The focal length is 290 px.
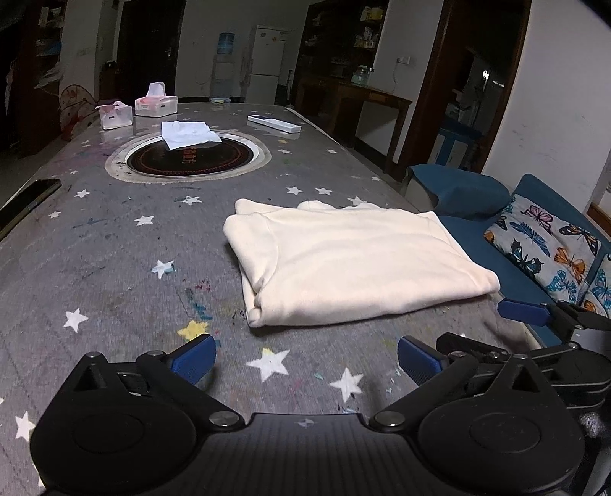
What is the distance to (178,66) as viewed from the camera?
327.2cm

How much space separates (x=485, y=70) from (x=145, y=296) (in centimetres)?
419.4

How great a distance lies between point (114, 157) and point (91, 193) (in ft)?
0.501

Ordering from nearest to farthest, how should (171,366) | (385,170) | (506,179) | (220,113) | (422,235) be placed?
1. (171,366)
2. (422,235)
3. (220,113)
4. (506,179)
5. (385,170)

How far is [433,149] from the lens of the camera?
2.553 meters

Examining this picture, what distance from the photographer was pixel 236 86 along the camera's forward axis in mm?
3813

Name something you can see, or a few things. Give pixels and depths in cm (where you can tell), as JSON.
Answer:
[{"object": "cream garment", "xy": [355, 263], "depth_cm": 24.9}, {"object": "round inset hotplate", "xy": [187, 158], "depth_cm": 44.1}, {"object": "white cloth", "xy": [187, 134], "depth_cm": 52.7}, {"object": "dark phone", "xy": [27, 200]}, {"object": "white remote", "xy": [273, 123], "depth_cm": 65.0}, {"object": "grey star-patterned table", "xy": [115, 267], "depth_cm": 21.7}]

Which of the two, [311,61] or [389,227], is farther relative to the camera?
[311,61]

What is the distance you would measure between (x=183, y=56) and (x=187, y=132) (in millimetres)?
4354

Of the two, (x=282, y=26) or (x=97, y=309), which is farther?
(x=282, y=26)

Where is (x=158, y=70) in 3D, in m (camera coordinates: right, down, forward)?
(-2.309, -3.073, 3.138)

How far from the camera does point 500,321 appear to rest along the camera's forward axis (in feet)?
0.860

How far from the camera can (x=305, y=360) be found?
0.633 ft

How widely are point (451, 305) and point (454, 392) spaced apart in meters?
0.227

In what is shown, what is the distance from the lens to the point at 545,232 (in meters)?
1.024

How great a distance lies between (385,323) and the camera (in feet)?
0.763

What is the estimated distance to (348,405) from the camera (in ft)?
0.562

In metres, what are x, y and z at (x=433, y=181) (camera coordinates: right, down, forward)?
(0.548, -0.379, 1.117)
